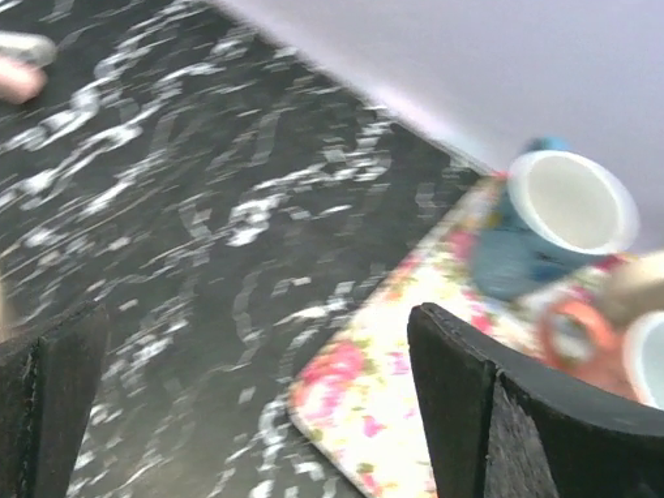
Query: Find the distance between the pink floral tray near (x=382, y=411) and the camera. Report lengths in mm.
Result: Estimated at 389 mm.
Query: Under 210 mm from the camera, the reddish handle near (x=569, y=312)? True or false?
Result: False
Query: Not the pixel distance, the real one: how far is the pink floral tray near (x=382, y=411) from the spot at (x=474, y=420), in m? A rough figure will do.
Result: Roughly 0.30 m in a straight line.
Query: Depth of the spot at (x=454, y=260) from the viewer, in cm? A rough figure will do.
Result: It's about 46 cm away.
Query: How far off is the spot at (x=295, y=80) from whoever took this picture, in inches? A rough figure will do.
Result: Estimated at 20 in.
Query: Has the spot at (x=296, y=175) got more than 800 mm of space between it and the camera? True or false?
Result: False
